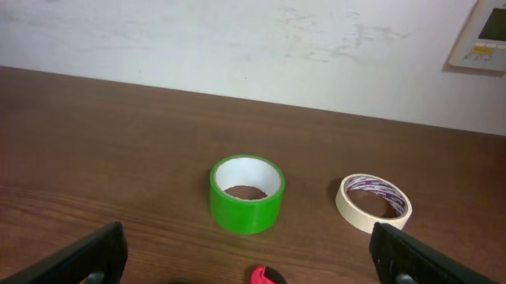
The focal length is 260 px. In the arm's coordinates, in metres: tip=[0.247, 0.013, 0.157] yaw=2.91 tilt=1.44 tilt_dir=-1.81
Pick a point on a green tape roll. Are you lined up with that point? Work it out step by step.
Green tape roll: pixel (245, 216)
Where the gripper would land, going straight down: below the image
Error right in the image: about 0.006 m
Error up in the image: about 0.133 m
Image right, in the arm's axes = (cos(yaw), sin(yaw)) = (cos(2.91), sin(2.91)) = (-0.973, 0.230)
Image up, in the arm's axes = (-sin(yaw), cos(yaw)) = (-0.230, -0.973)
Move = error right * image right + error up * image up = 0.006 * (-0.973, 0.230) + 0.133 * (-0.230, -0.973) = (-0.036, -0.128) m
Target = tip + move = (0.247, 0.013) + (-0.036, -0.128) = (0.211, -0.115) m
Distance to move = sqrt((-0.036)^2 + (-0.128)^2) = 0.133 m
Lined up (within 0.02 m)? 0.133 >= 0.02, so no
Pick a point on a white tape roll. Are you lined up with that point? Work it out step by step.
White tape roll: pixel (362, 181)
Where the gripper would land, going straight down: below the image
Error right in the image: about 0.176 m
Error up in the image: about 0.226 m
Image right, in the arm's axes = (cos(yaw), sin(yaw)) = (cos(2.91), sin(2.91)) = (-0.973, 0.230)
Image up, in the arm's axes = (-sin(yaw), cos(yaw)) = (-0.230, -0.973)
Move = error right * image right + error up * image up = 0.176 * (-0.973, 0.230) + 0.226 * (-0.230, -0.973) = (-0.223, -0.179) m
Target = tip + move = (0.247, 0.013) + (-0.223, -0.179) = (0.024, -0.166) m
Distance to move = sqrt((-0.223)^2 + (-0.179)^2) = 0.286 m
Lined up (within 0.02 m)? 0.286 >= 0.02, so no
